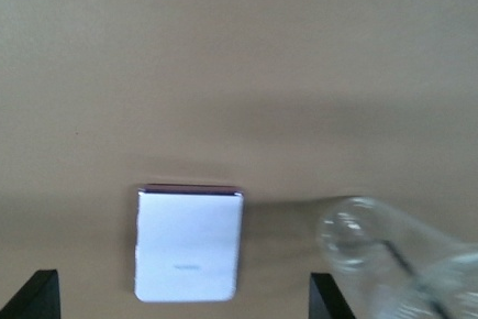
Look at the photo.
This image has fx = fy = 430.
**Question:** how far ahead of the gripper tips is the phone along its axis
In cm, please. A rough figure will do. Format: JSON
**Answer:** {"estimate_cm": 15}

